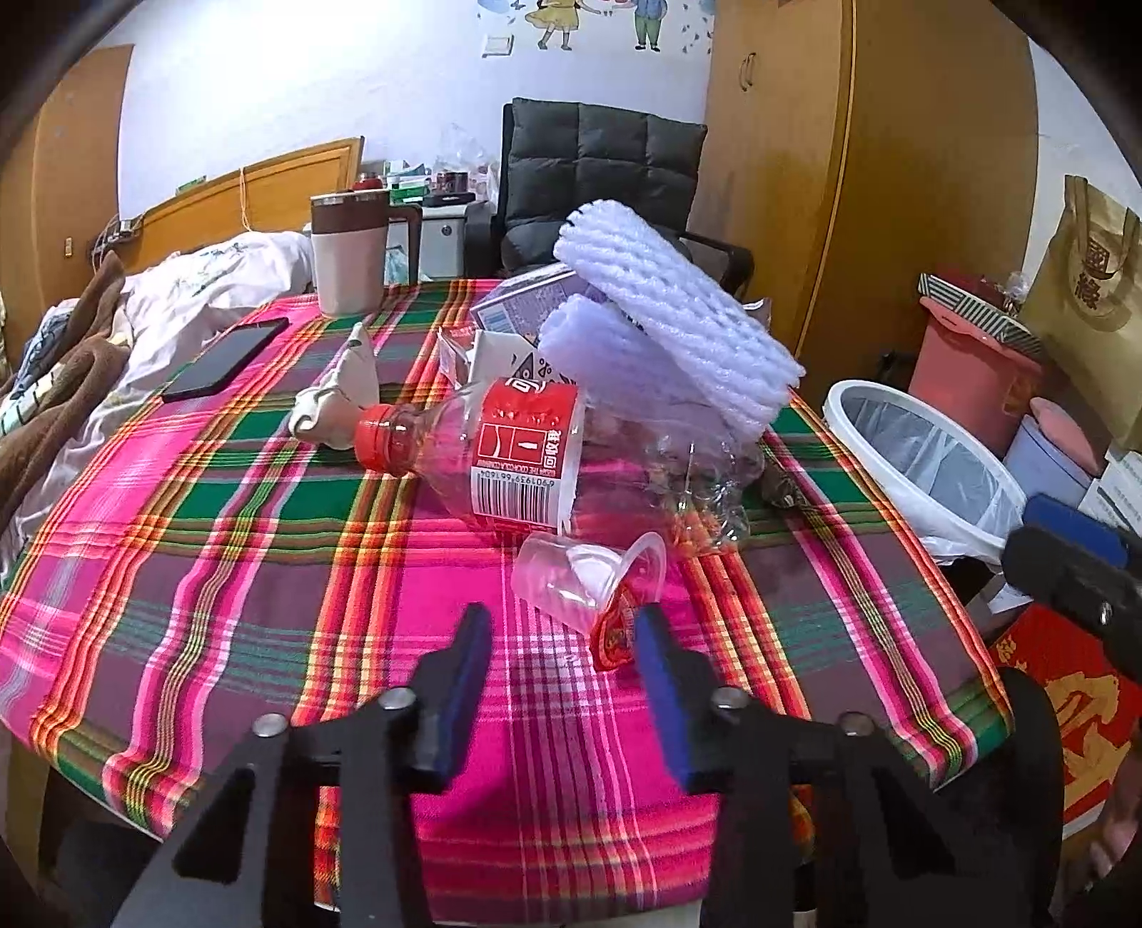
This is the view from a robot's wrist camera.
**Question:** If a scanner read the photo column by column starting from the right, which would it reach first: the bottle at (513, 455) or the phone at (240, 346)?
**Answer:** The bottle

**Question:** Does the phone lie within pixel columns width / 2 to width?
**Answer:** No

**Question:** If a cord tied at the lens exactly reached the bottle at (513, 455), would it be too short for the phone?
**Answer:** Yes

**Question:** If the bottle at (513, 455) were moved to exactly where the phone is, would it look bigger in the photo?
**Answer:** No

